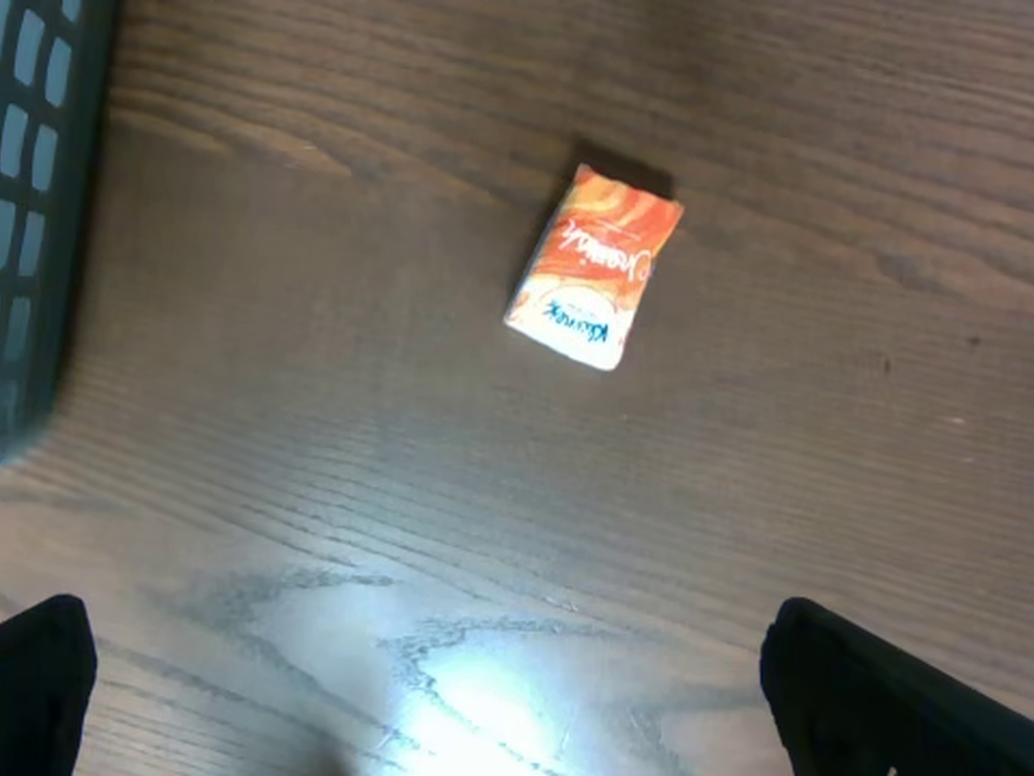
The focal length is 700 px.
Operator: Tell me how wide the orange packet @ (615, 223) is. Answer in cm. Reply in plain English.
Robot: Best guess: 4.6 centimetres.
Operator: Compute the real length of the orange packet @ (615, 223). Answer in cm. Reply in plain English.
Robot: About 7.2 centimetres, I think.
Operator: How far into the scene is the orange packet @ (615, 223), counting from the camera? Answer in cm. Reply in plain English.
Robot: It's 28.4 centimetres away.
